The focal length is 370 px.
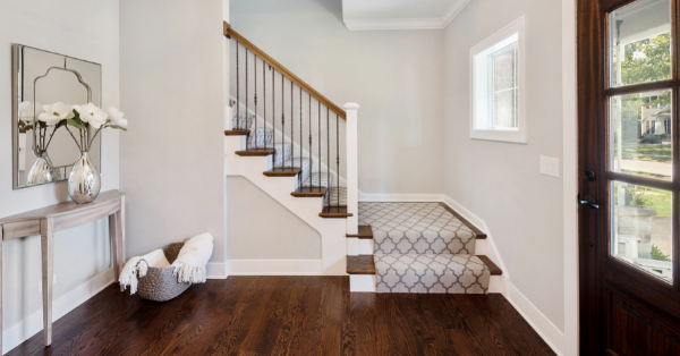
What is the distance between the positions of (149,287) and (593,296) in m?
2.84

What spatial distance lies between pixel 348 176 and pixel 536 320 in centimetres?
171

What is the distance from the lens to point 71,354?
2.13 meters

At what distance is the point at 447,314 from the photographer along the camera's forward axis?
2.58 m

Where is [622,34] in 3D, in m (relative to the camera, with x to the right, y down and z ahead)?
(1.26, -0.64, 1.66)

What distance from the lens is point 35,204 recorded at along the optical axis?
7.97ft

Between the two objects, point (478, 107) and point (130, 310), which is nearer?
point (130, 310)

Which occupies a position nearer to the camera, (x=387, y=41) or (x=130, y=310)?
(x=130, y=310)

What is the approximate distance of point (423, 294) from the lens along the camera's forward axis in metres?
2.91

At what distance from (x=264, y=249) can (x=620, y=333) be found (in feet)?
8.39

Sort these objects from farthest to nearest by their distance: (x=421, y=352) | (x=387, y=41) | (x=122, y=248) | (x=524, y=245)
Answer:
(x=387, y=41)
(x=122, y=248)
(x=524, y=245)
(x=421, y=352)

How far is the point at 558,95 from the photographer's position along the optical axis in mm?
2117

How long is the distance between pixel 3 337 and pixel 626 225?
338 cm

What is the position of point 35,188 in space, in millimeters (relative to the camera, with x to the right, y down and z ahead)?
(-1999, 71, 2434)

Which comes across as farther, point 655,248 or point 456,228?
point 456,228

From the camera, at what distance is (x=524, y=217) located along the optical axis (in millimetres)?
2557

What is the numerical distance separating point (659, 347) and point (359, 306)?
5.55 feet

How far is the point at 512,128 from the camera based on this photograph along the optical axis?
3.15 m

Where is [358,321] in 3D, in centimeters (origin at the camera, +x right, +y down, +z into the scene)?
(13, 97, 251)

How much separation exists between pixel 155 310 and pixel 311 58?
10.7 ft

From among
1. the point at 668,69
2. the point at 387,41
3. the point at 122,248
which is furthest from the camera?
the point at 387,41

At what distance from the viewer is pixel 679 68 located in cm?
138

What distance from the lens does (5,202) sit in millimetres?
2205
